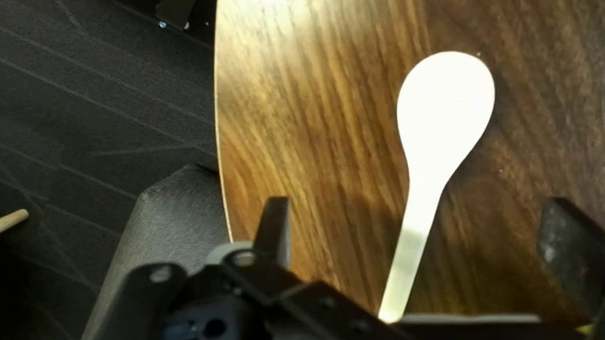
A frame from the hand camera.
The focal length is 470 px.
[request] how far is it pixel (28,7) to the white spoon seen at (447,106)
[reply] 136.7 centimeters
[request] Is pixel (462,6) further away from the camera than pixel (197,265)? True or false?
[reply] false
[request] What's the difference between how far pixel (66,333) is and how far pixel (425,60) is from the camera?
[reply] 134.2 centimeters
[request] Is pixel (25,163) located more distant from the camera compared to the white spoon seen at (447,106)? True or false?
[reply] true
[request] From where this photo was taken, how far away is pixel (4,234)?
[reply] 144.8 centimeters
